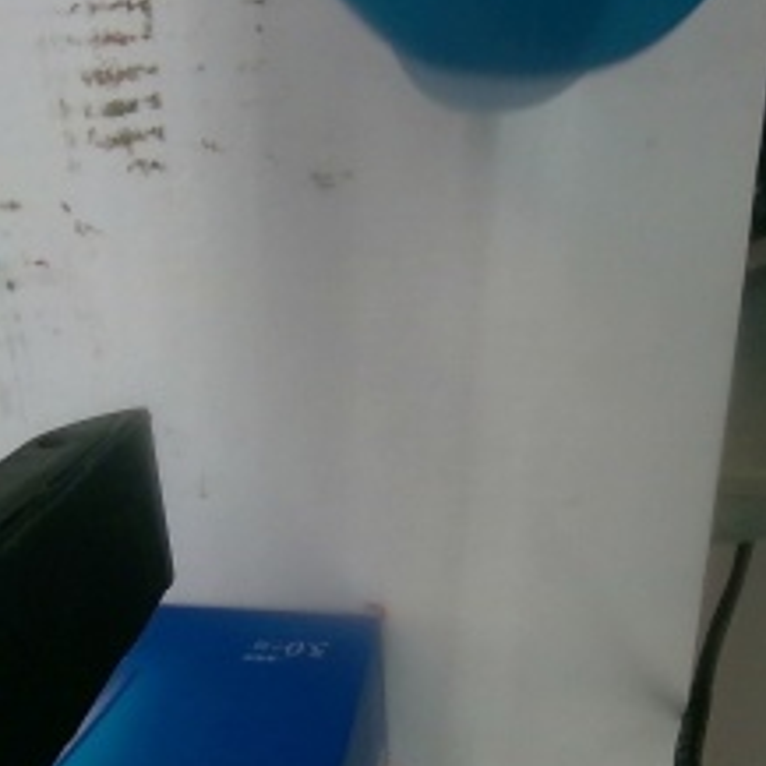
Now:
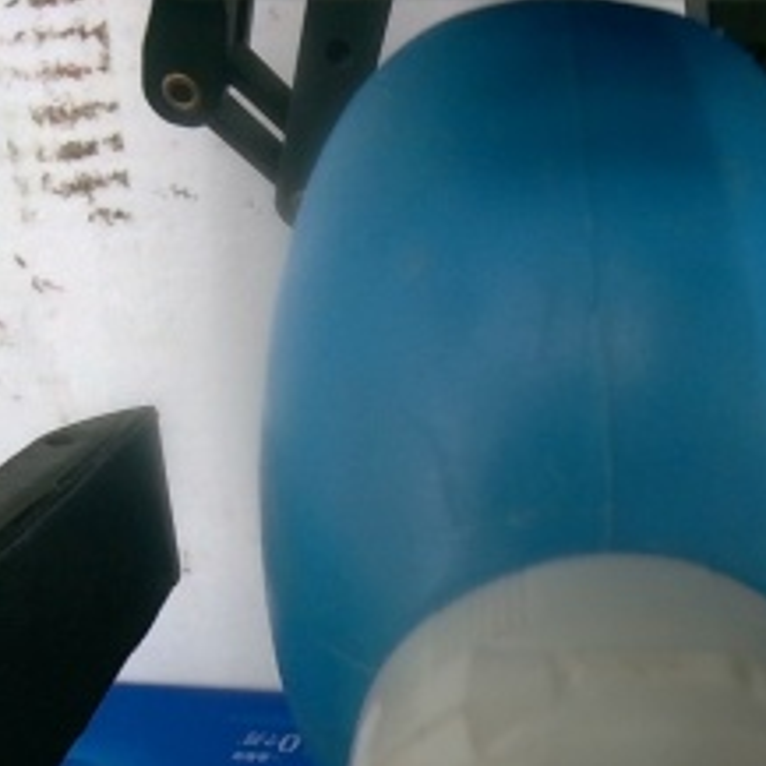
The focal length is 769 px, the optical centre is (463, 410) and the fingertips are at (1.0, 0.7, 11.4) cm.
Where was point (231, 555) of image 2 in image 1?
[244, 481]
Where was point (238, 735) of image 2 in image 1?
[248, 642]
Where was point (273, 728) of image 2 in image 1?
[279, 636]
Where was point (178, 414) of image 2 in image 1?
[201, 347]
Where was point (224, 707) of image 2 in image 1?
[234, 621]
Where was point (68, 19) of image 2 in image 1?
out of view
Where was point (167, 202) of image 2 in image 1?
[197, 155]
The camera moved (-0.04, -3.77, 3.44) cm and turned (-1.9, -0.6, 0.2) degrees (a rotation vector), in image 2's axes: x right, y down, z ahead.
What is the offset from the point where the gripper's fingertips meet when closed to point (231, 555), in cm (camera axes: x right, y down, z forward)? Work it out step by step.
In image 1: (244, 481)
Lens distortion: small
Without the rotation = (244, 481) rotated by (1.9, 0.6, -0.2) degrees = (253, 456)
Shift in y = 456 - 555 = -99 px
Pixels from centre = 456 - 410 = 46 px
Depth = (focal length × move down - pixels from centre × move ahead) / shift = (769 × (-3.77) - 46 × 3.44) / (-99) = (-2899.13 - 158.24) / (-99) = -3057.37 / (-99) = 30.9 cm
Right of the camera = (x - centre x) × depth / focal length = (231 - 463) × 30.9 / 769 = -9.3 cm
Down from the camera = (y - centre y) × depth / focal length = (555 - 410) × 30.9 / 769 = 5.8 cm
From the fingertips = (right, down, depth) - fingertips = (-9.3, 5.8, 30.9) - (1.0, 0.7, 11.4) = (-10.3, 5.1, 19.5) cm
Between the fingers? no
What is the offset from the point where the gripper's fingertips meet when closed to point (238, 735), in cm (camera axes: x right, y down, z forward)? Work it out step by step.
In image 1: (248, 642)
Lens distortion: small
Without the rotation = (248, 642) rotated by (1.9, 0.6, -0.2) degrees = (259, 615)
Shift in y = 615 - 735 = -120 px
Pixels from centre = 615 - 410 = 205 px
Depth = (focal length × move down - pixels from centre × move ahead) / shift = (769 × (-3.77) - 205 × 3.44) / (-120) = (-2899.13 - 705.2) / (-120) = -3604.33 / (-120) = 30.0 cm
Right of the camera ≈ -8.9 cm
Down from the camera ≈ 12.8 cm
From the fingertips = (right, down, depth) - fingertips = (-8.9, 12.8, 30.0) - (1.0, 0.7, 11.4) = (-9.9, 12.1, 18.6) cm
Between the fingers? no
